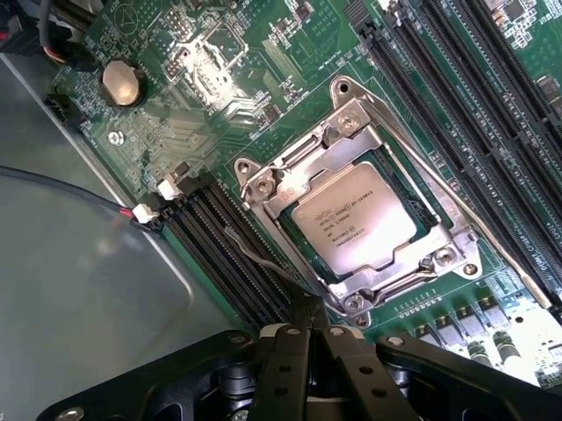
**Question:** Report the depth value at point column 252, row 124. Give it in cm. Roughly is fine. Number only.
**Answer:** 16

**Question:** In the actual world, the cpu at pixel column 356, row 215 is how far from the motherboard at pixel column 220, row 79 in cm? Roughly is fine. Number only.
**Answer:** 9

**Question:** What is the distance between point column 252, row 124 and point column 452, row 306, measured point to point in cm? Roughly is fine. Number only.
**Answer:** 12

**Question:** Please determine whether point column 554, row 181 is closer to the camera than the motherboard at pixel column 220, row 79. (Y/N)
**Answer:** Y

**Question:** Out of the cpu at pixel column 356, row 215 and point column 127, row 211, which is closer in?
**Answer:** cpu at pixel column 356, row 215

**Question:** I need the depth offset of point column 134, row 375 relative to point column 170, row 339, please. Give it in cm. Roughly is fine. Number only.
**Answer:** -8

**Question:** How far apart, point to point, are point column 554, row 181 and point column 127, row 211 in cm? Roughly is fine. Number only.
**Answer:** 19

